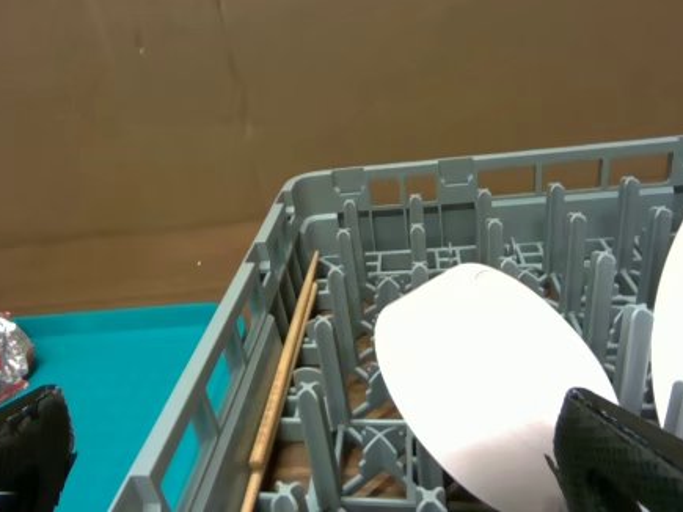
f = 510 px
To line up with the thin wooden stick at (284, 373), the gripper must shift left.
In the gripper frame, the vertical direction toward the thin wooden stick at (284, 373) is down.
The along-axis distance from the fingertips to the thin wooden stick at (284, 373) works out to 19 centimeters.
